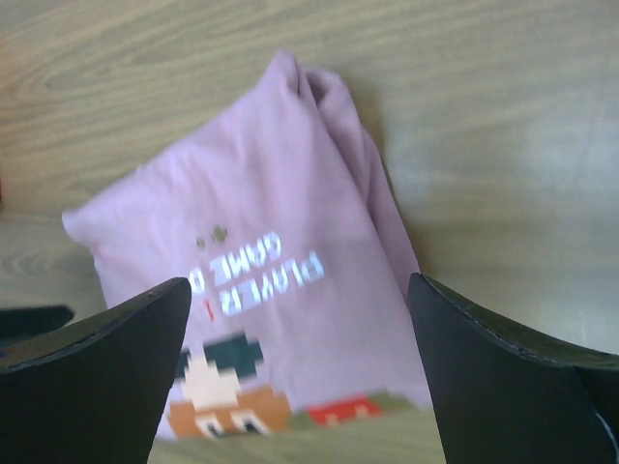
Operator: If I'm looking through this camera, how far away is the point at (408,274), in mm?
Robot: 221
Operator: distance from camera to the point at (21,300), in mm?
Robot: 419
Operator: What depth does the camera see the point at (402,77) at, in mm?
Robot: 207
